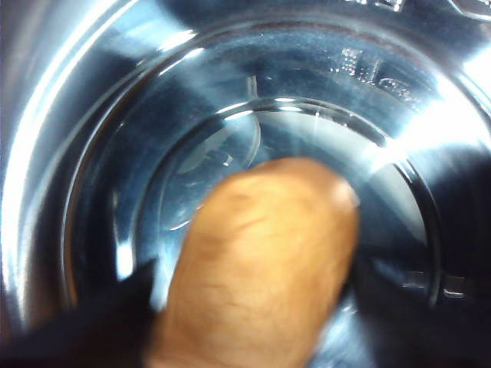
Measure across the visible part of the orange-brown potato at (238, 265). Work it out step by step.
True span ≈ 4.5 cm
Endpoints: (183, 246), (336, 300)
Apparent span = √((336 - 183)² + (300 - 246)²) = 162 px
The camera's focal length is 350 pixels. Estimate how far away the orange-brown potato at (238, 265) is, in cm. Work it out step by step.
Distance from the camera = focal length × true span / apparent span = 350 × 4.5 / 162 = 9.7 cm
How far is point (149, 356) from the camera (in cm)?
9.3
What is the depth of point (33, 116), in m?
0.13
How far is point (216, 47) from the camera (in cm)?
13.3
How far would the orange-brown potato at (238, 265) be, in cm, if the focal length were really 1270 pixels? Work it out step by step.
Distance from the camera = focal length × true span / apparent span = 1270 × 4.5 / 162 = 35.3 cm
